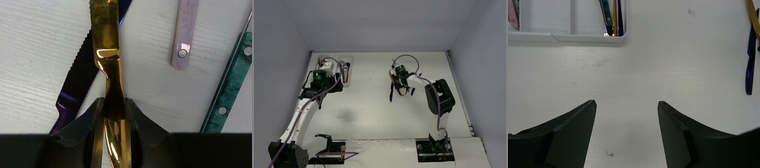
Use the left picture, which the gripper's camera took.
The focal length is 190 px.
Give the depth of the pink-handled utensil located at column 188, row 13 relative to the camera.
A) 24.6 cm B) 12.5 cm C) 48.3 cm
B
whats the distance to the gold knife located at column 105, row 22 from the gripper fingers
A) 0.7 cm B) 2.9 cm C) 1.4 cm D) 6.0 cm
D
The pink-handled utensil located at column 188, row 13 sideways from the fingers: how far?
A) 4.9 cm right B) 4.9 cm left
A
Sideways, where's the dark blue serrated knife located at column 84, row 76 compared to the fingertips?
A) 2.2 cm right B) 2.2 cm left
B
Please estimate how far the dark blue serrated knife located at column 84, row 76 lies ahead of the gripper tips along its pointing axis. Measure in cm.
1.2 cm.
